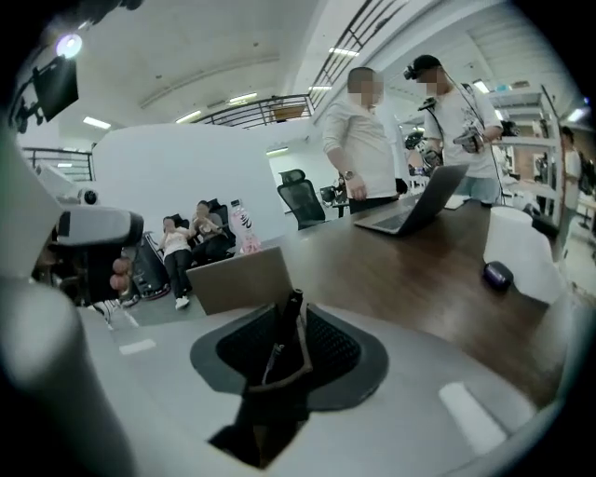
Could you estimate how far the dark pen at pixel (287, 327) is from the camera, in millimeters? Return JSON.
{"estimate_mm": 107}
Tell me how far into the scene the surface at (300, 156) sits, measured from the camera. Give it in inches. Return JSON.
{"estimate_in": 163.0}
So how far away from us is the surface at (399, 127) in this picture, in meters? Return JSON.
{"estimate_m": 1.475}
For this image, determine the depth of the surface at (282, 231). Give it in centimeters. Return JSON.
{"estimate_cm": 262.1}
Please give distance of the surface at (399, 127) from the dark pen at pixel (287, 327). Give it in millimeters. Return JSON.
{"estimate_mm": 2618}
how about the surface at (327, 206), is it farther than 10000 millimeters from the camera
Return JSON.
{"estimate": false}
